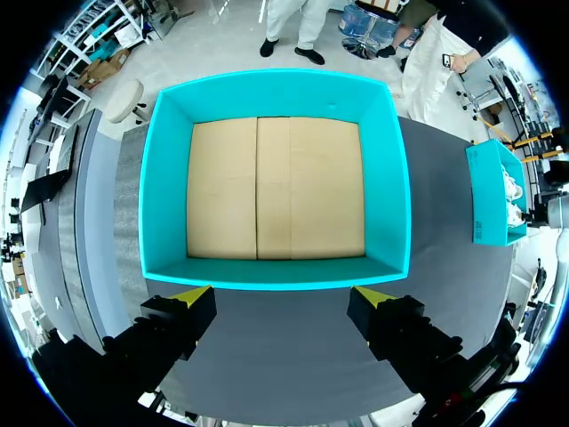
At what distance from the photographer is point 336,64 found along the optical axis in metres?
0.923

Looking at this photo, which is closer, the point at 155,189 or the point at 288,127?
the point at 155,189

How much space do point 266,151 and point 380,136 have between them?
0.212 metres

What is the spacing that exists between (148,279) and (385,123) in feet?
1.888

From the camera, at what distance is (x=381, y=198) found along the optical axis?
11.04 inches

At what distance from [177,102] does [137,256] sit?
356 mm

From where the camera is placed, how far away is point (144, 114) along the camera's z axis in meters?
0.886

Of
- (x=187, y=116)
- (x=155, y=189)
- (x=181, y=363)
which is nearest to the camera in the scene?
(x=155, y=189)

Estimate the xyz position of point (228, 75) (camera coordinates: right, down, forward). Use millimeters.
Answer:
(-83, -214, 213)

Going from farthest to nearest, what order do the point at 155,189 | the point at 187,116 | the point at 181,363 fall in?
the point at 181,363 > the point at 187,116 > the point at 155,189

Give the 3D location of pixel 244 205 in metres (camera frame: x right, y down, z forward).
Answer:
(-0.071, -0.024, 0.345)

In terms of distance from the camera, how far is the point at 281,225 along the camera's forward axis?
13.64 inches

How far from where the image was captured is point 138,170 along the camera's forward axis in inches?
13.70

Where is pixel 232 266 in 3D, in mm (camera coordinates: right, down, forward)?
(-82, 78, 291)

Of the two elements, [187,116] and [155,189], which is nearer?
[155,189]

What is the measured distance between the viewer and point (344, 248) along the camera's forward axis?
13.64 inches

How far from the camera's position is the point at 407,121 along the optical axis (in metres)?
0.354

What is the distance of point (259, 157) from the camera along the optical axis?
34.6 cm

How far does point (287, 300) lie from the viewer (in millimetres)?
349

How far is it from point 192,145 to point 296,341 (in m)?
0.477

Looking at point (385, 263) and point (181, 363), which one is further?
point (181, 363)

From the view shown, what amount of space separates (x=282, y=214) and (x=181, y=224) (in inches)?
7.74

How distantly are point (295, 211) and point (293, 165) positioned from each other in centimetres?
8.6
